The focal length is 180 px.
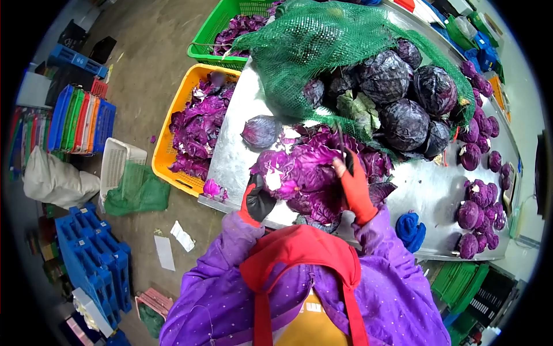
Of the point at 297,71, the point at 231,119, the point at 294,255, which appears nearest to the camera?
the point at 294,255

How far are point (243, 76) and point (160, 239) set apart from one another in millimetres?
1419

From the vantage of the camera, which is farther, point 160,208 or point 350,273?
point 160,208

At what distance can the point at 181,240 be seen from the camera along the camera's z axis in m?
1.212

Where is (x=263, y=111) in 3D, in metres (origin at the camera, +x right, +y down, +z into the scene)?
(-0.043, -0.176, 0.479)

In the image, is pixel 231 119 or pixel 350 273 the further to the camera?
pixel 231 119

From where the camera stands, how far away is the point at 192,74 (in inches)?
27.21

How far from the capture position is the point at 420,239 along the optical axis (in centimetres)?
42.0

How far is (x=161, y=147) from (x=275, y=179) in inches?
27.27

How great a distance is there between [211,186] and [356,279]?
428 millimetres

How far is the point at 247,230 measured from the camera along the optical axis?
0.350 m

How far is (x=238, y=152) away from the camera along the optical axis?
0.493m

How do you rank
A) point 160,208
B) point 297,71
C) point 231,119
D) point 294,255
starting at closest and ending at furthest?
point 294,255 < point 297,71 < point 231,119 < point 160,208

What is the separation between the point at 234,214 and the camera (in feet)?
1.229

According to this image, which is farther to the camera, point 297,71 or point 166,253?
point 166,253

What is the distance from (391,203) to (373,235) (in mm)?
249

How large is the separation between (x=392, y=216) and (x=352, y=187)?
298 millimetres

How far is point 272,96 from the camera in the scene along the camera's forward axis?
40.1cm

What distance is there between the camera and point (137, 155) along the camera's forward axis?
42.12 inches

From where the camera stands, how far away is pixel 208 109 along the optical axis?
736 mm

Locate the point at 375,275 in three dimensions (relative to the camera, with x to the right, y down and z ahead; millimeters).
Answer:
(159, 166, 226)

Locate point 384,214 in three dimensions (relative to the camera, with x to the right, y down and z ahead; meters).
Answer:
(0.214, 0.080, 0.306)

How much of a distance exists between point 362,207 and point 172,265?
1.522 metres
